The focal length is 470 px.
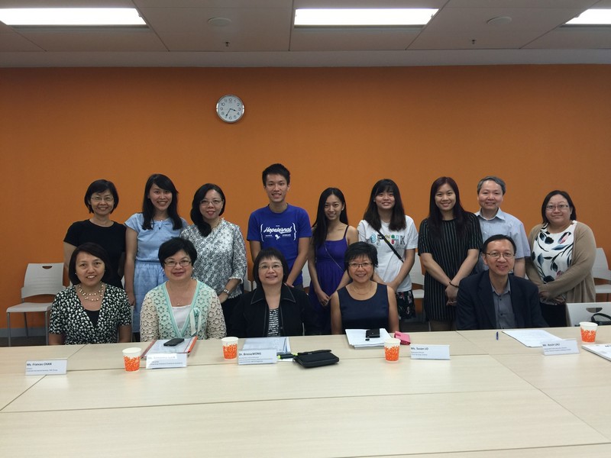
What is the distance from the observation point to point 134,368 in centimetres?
206

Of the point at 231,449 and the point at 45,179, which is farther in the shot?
the point at 45,179

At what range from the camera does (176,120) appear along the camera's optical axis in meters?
4.91

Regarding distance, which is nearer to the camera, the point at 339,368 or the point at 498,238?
the point at 339,368

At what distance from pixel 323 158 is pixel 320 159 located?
0.03 metres

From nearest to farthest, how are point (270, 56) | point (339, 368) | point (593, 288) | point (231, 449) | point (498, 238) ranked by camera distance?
point (231, 449) < point (339, 368) < point (498, 238) < point (593, 288) < point (270, 56)

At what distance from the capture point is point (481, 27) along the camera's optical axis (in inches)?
154

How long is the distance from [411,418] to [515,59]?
4445 mm

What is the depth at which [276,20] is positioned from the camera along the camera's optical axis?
12.0 feet

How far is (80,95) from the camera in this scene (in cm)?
485

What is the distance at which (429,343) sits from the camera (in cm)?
240

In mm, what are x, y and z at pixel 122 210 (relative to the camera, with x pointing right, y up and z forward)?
(-1938, 198, 4980)

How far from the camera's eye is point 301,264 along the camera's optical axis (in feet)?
11.0

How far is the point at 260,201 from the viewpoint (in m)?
5.04

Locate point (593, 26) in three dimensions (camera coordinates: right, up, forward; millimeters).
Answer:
(2474, 1744, 4043)

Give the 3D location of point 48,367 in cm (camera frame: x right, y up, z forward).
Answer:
(-112, -61, 205)

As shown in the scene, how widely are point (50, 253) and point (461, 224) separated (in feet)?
13.7

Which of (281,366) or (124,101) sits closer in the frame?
(281,366)

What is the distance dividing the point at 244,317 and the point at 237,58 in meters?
2.90

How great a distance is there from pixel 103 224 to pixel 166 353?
1.58 m

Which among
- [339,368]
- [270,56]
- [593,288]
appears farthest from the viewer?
[270,56]

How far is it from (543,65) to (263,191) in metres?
3.32

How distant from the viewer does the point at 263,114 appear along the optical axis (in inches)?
196
